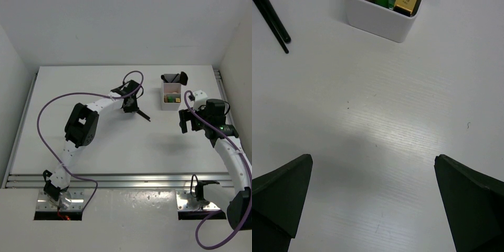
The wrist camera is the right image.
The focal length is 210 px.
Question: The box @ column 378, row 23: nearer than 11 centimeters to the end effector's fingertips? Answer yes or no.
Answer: No.

